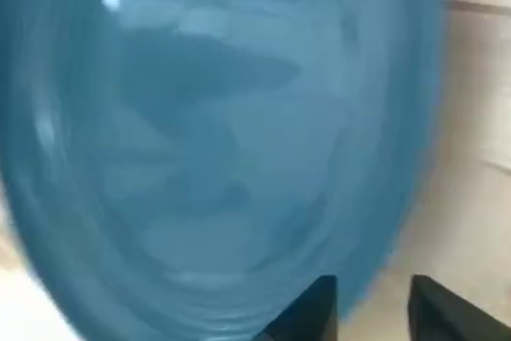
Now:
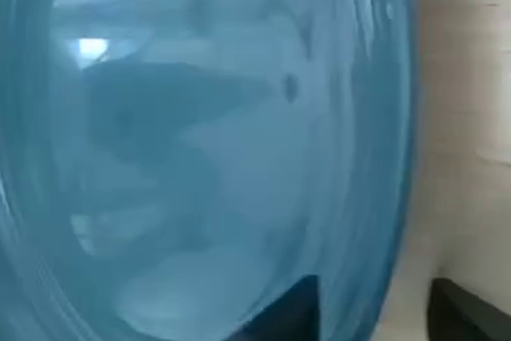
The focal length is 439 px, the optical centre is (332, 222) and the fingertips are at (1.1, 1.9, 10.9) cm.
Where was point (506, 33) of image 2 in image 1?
[499, 69]
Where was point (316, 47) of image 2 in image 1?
[358, 43]
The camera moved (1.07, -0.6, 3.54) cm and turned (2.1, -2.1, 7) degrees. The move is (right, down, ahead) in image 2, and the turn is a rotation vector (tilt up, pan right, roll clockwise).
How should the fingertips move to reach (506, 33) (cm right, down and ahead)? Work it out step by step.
Match in image 1: (499, 69)
Lens distortion: small
With the camera's turn undone = (499, 69) rotated by (-2.1, 2.1, -7) degrees = (496, 65)
Disparity in y = 65 - 33 = 32 px
Pixels from centre = 65 - 222 = -157 px
Depth = (focal length · move down - pixels from centre · move ahead) / disparity = (439 · (-0.6) - (-157) · 3.54) / 32 = (-263.4 - (-555.78)) / 32 = 292.38 / 32 = 9.1 cm
Right of the camera = (x - centre x) · depth / focal length = (506 - 332) · 9.1 / 439 = 3.6 cm
Down from the camera = (y - centre y) · depth / focal length = (33 - 222) · 9.1 / 439 = -3.9 cm
Offset = (right, down, depth) - fingertips = (3.6, -3.9, 9.1) - (1.1, 1.9, 10.9) = (2.5, -5.8, -1.8) cm
Would the fingertips close on that exact spot? no
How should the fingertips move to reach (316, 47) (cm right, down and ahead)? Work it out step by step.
Match in image 1: (358, 43)
Lens distortion: small
With the camera's turn undone = (358, 43) rotated by (-2.1, 2.1, -7) degrees = (353, 58)
Disparity in x = 353 - 316 = 37 px
Pixels from centre = 353 - 332 = 21 px
Depth = (focal length · move right - pixels from centre · move ahead) / disparity = (439 · 1.07 - 21 · 3.54) / 37 = (469.73 - 74.34) / 37 = 395.39 / 37 = 10.7 cm
Right of the camera = (x - centre x) · depth / focal length = (316 - 332) · 10.7 / 439 = -0.4 cm
Down from the camera = (y - centre y) · depth / focal length = (47 - 222) · 10.7 / 439 = -4.3 cm
Offset = (right, down, depth) - fingertips = (-0.4, -4.3, 10.7) - (1.1, 1.9, 10.9) = (-1.5, -6.2, -0.2) cm
Would the fingertips close on that exact spot? no
